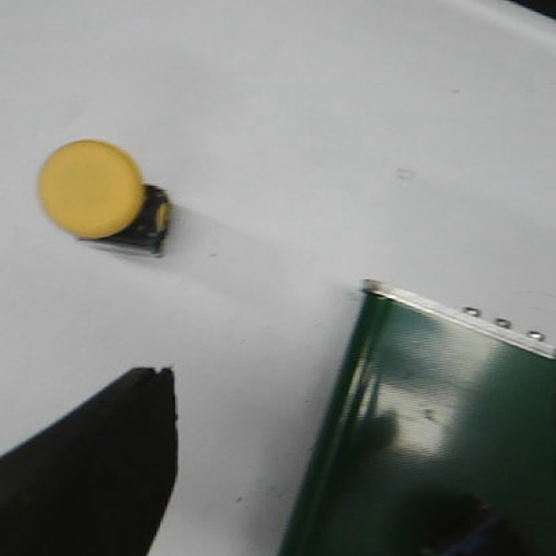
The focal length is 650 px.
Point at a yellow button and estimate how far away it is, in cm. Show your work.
Location: (91, 186)
Endpoints: (43, 164), (138, 212)
Size in pixels = √((138 - 43)² + (212 - 164)²) = 106 px
True size ≈ 3.8 cm
Depth = focal length × true size / size in pixels = 650 × 3.8 / 106 = 23.3 cm
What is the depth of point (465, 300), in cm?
33.4
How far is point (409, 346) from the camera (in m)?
0.26
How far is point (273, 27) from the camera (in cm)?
34.7
